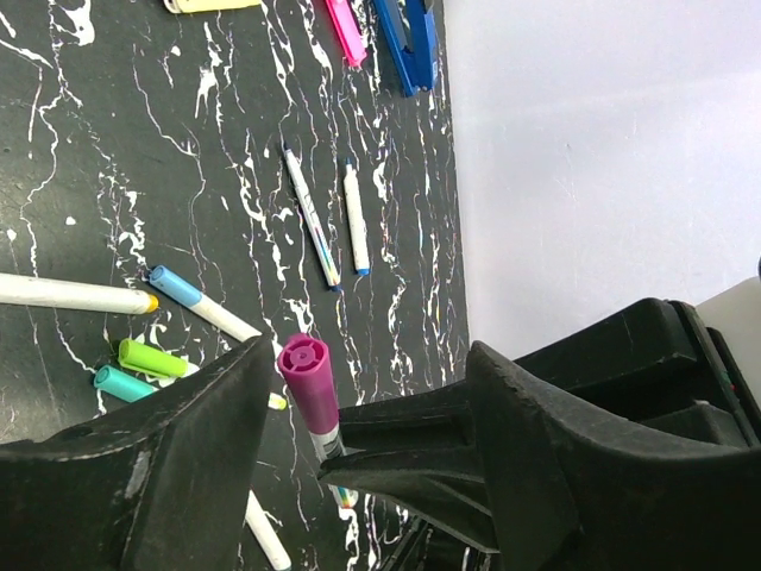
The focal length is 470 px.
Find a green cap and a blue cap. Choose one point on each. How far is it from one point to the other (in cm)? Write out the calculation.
Green cap: pixel (138, 357), depth ≈ 25.2 cm
Blue cap: pixel (162, 278), depth ≈ 26.6 cm
Difference in the image plane ≈ 4.3 cm
Depth difference = 26.6 - 25.2 = 1.4 cm
Total distance = √(difference in the image plane² + depth difference²) = √(4.3² + 1.4²) = 4.5 cm
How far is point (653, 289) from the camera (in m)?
0.65
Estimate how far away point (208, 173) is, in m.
0.30
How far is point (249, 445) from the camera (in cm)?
12.4
